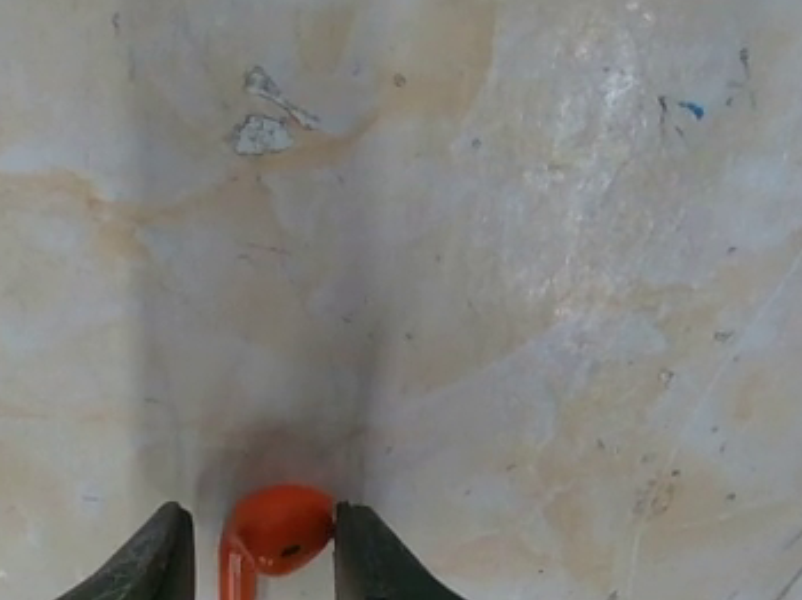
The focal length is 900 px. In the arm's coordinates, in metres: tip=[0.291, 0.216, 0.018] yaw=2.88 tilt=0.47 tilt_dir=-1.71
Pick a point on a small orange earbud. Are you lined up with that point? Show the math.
Small orange earbud: pixel (278, 527)
Going straight down, the gripper lands at: (268, 518)
Gap right in the picture: about 0.001 m
Gap up in the picture: about -0.001 m
Picture right, in the arm's axes = (cos(yaw), sin(yaw)) = (cos(2.88), sin(2.88)) = (-0.966, 0.259)
Picture up, in the arm's axes = (-sin(yaw), cos(yaw)) = (-0.259, -0.966)
Move = gap right * picture right + gap up * picture up = 0.001 * (-0.966, 0.259) + (-0.001) * (-0.259, -0.966) = (-0.001, 0.001) m
Goal = tip + move = (0.291, 0.216) + (-0.001, 0.001) = (0.290, 0.217) m
Distance to move = sqrt((-0.001)^2 + 0.001^2) = 0.001 m
Lined up (within 0.02 m)? 0.001 < 0.02, so yes
